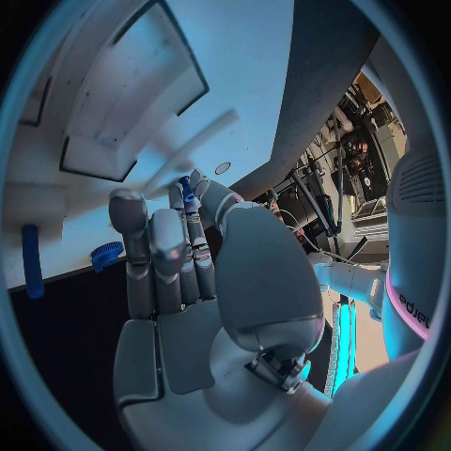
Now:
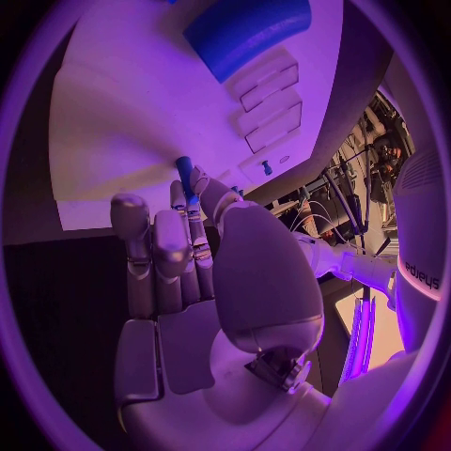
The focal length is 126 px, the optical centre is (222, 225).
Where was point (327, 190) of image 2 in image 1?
[295, 190]
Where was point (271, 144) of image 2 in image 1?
[179, 148]
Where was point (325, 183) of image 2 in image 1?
[292, 184]
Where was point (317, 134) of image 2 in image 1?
[277, 124]
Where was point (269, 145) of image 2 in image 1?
[176, 150]
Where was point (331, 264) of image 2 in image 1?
hidden
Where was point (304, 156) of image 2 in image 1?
[262, 158]
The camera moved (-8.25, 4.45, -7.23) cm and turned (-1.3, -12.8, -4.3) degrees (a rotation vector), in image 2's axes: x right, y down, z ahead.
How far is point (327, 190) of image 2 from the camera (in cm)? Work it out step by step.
In image 1: (295, 190)
Lens distortion: too large to triangulate
Depth: about 114.0 cm
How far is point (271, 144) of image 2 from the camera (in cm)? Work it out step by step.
In image 1: (179, 148)
Lens distortion: too large to triangulate
Depth: about 16.6 cm
